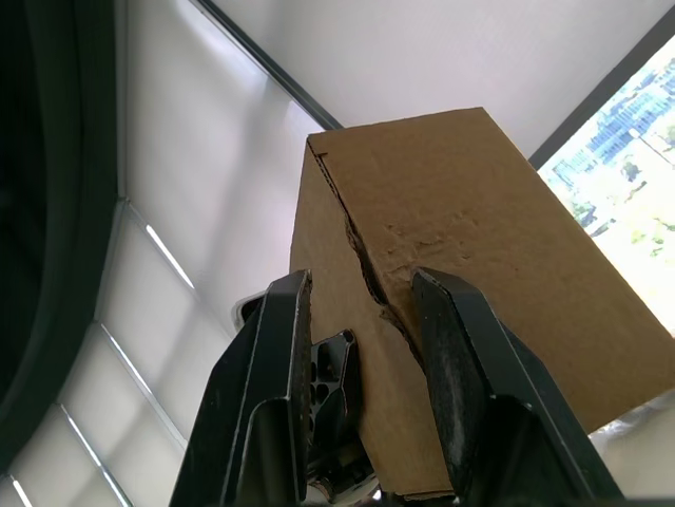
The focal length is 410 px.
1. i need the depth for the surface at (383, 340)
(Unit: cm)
11.3 cm
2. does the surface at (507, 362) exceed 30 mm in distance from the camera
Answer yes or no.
yes
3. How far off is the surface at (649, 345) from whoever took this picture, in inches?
4.1 in
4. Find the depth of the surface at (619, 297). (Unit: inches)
4.4 in
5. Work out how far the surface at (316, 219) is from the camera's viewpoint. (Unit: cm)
14.2 cm
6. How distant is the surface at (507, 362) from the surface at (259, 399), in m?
0.039 m
